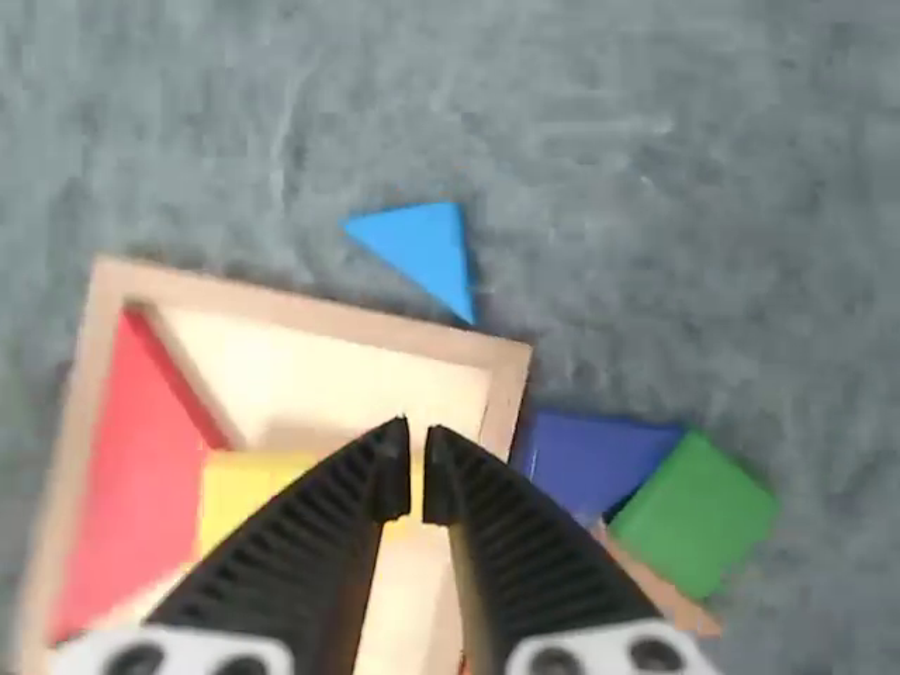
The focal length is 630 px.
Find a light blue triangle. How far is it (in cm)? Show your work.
Position in the image: (419, 246)
Edges: (407, 276), (457, 207)
Apparent size = sqrt((457 - 407)**2 + (276 - 207)**2) = 85 px
Actual size ~ 2.4 cm
Depth = focal length * actual size / apparent size = 630 * 2.4 / 85 = 17.8 cm
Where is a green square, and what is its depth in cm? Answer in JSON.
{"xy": [693, 513], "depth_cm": 17.3}
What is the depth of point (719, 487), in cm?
17.2
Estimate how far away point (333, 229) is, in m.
0.185
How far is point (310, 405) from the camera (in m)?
0.185
